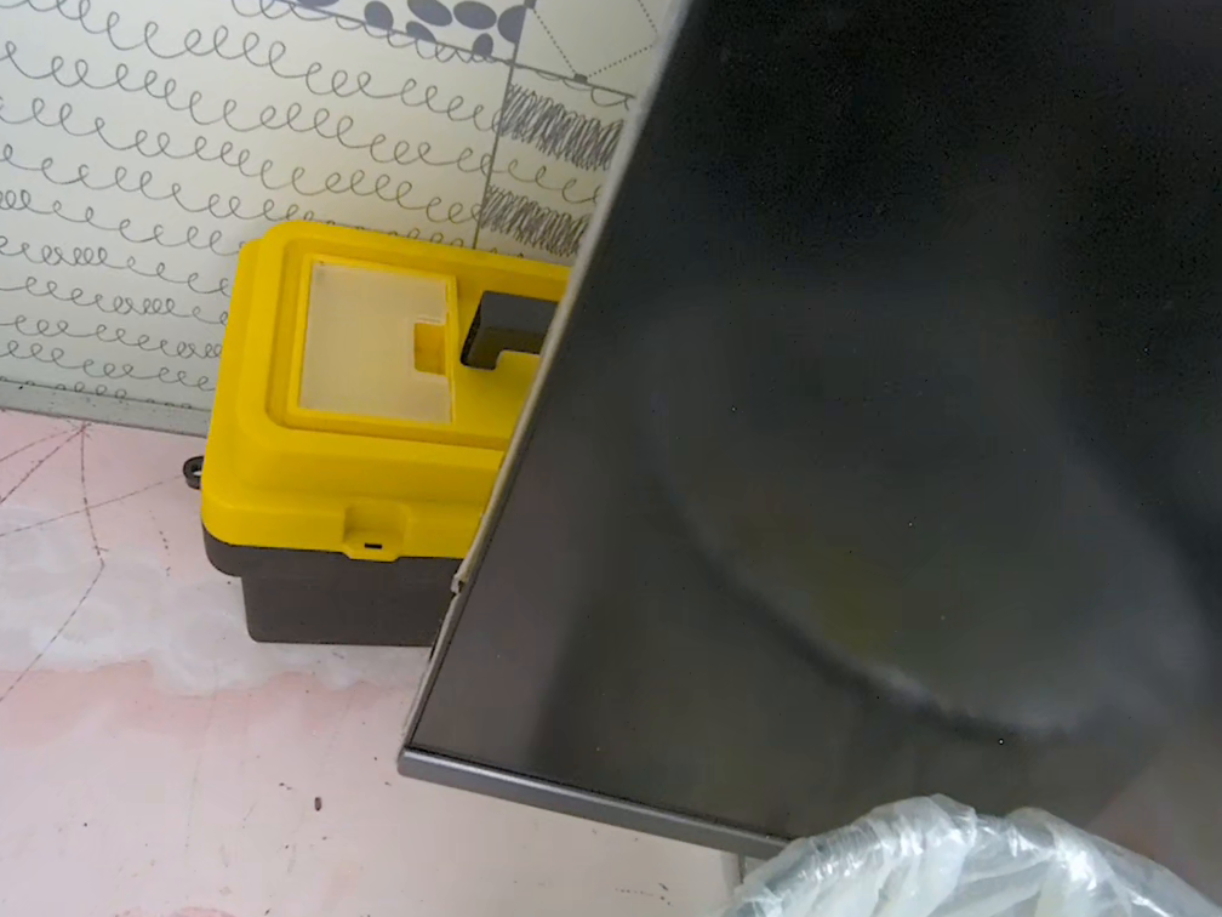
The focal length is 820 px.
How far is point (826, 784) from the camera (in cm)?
26.4
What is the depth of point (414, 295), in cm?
42.3
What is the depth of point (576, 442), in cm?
16.5
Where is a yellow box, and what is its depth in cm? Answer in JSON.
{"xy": [320, 478], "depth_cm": 36.0}
